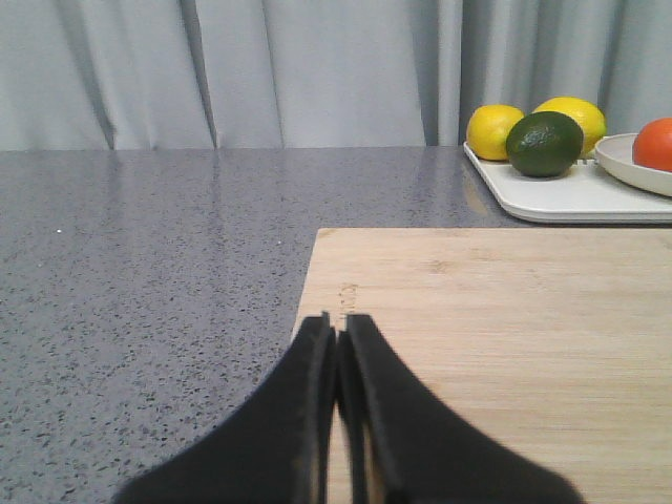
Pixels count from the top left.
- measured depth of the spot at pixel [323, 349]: 10.3 cm
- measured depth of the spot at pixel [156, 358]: 26.4 cm
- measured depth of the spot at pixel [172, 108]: 66.7 cm
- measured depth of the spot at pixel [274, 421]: 7.4 cm
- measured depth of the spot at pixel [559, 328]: 25.6 cm
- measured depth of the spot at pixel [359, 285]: 29.8 cm
